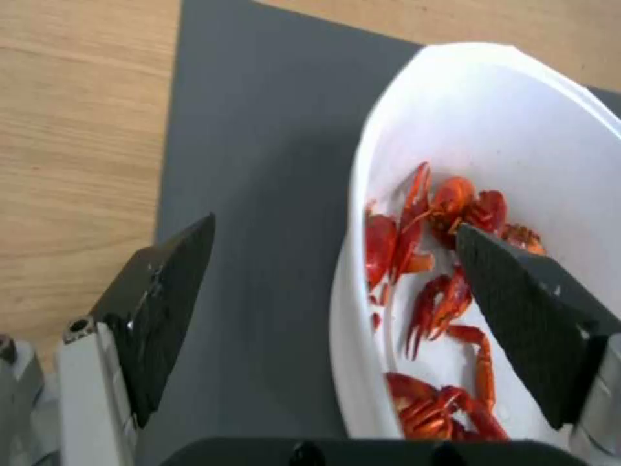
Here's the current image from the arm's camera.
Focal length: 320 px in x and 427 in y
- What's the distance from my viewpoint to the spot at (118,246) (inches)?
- 7.6 in from the camera.
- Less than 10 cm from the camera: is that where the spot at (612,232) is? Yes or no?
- No
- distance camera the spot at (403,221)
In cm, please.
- The depth is 22.8 cm.
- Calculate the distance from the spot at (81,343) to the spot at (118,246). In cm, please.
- Looks like 14.0 cm.
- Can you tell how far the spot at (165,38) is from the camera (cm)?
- 25.6 cm, roughly.
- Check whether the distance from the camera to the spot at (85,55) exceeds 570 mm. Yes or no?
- No
